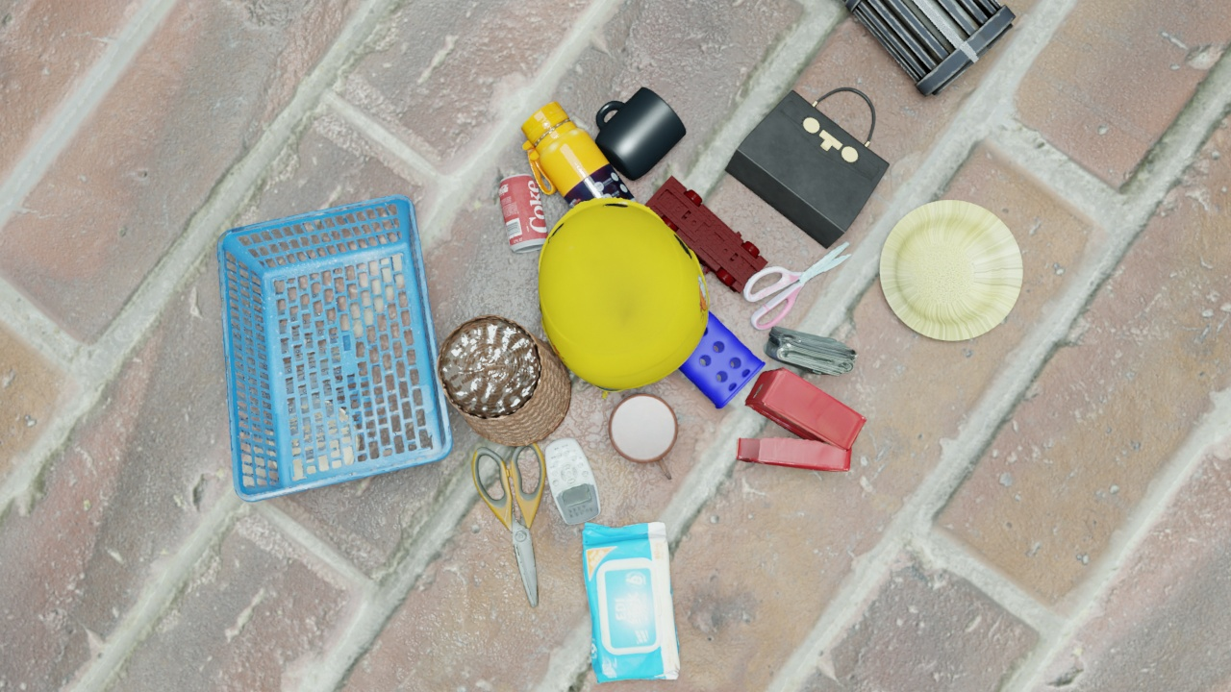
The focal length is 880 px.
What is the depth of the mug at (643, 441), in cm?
113.8
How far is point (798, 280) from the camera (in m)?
1.15
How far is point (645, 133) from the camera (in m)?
1.13
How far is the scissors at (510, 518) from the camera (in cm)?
118.0
